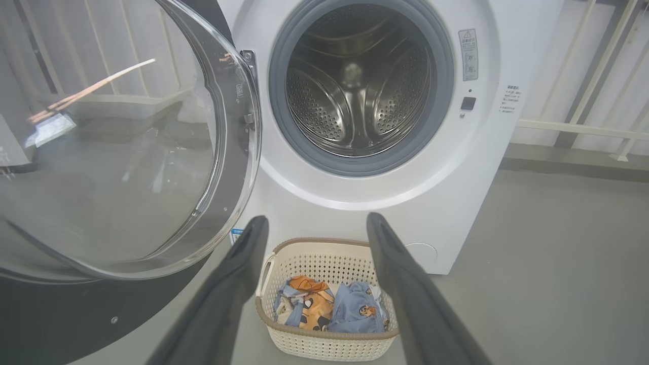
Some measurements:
Operator: Tell me the distance from the viewpoint to the clothes at <329, 306>. Use millimetres. A rough figure will do.
Robot: ~538 mm
Operator: Quick sanity check: the washer at <481, 151> more than 300 mm out from the camera? Reply YES or NO.
Robot: YES
Operator: From the camera, how far is the basket at <329, 350> (millimetres)? A rough figure will do.
Robot: ~438 mm
Operator: i need the depth for point <563, 77>
Use millimetres. A rough figure will do.
Robot: ~1155 mm
Operator: Is point <519, 195> nearer the camera than point <508, 266>, or is it the reverse?
Robot: point <508, 266>
Operator: I'm trying to figure out how much farther back point <474, 285> is than point <287, 333>. Any idea (millimetres)? A rough figure will do.
Robot: ~248 mm
Operator: Report the depth value at point <305, 82>. Use millimetres. A rough figure will do.
Robot: ~476 mm
Operator: How far back from the lens is point <487, 32> (millimetres)? A rough figure will do.
Robot: ~384 mm
